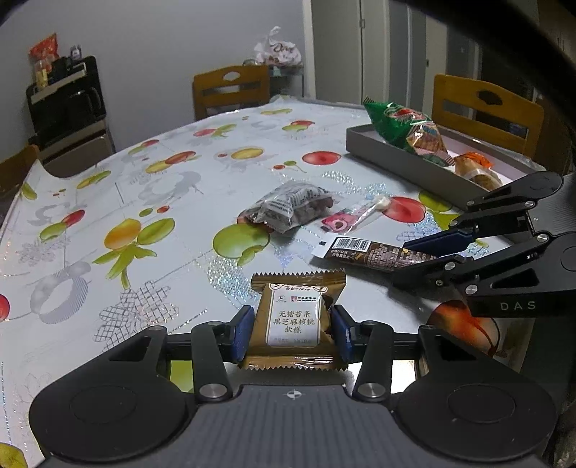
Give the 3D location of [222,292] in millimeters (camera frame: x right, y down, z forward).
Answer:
(-56, 36, 203)

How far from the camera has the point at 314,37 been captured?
222.5 cm

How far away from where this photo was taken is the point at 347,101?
2468mm

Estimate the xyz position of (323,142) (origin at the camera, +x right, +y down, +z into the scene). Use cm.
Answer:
(5.0, -18.1, 45.2)

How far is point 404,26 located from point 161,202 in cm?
279.4

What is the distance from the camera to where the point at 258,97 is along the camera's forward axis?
1267 millimetres

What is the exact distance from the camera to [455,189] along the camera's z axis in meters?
0.268

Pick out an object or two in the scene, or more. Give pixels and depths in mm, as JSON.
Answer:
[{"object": "tube", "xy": [374, 254], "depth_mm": 199}, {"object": "fruit-print tablecloth", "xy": [144, 202], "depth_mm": 331}, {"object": "small pink candy packet", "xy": [355, 214], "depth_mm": 267}, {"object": "gold-brown wrapped cake packet", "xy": [296, 320], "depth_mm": 137}, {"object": "orange-wrapped pastry", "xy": [475, 169], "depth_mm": 252}, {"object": "green snack bag", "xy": [407, 130], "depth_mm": 309}]

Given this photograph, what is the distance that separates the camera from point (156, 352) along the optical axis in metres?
0.073

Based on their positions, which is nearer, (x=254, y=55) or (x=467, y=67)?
(x=254, y=55)

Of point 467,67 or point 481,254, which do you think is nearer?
point 481,254

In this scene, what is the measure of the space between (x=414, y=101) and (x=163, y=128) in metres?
2.601

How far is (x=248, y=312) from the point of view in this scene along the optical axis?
0.134 meters

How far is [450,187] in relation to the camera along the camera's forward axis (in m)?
0.272

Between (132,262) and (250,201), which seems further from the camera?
(250,201)

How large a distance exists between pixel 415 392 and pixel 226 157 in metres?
0.435

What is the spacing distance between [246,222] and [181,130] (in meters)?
0.517

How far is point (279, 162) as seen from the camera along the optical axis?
1.279 feet
